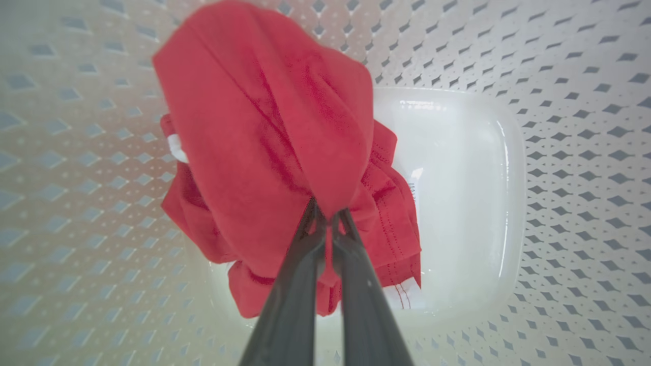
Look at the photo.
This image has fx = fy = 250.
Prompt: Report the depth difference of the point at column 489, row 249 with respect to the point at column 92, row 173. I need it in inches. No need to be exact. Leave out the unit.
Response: 4

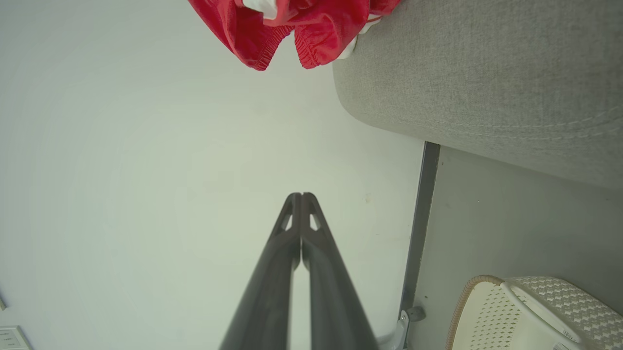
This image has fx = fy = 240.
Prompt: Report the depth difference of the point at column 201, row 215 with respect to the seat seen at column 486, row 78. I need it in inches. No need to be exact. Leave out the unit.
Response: 20

